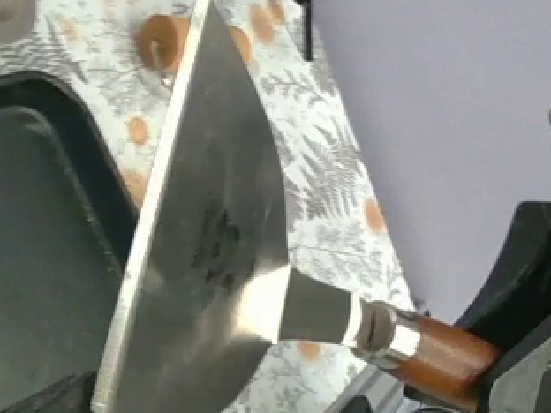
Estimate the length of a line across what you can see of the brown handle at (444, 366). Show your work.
Physical size ≈ 2.2 cm
Edges: (433, 394), (460, 331)
Apparent size = √((460 - 433)² + (394 - 331)²) = 69 px
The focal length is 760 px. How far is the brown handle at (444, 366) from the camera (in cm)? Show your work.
Distance = focal length × physical size / apparent size = 760 × 2.2 / 69 = 24.2 cm
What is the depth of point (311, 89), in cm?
78.8
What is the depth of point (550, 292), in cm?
32.0
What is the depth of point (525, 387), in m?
0.254
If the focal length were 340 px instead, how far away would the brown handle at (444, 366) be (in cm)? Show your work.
Distance = focal length × physical size / apparent size = 340 × 2.2 / 69 = 10.8 cm
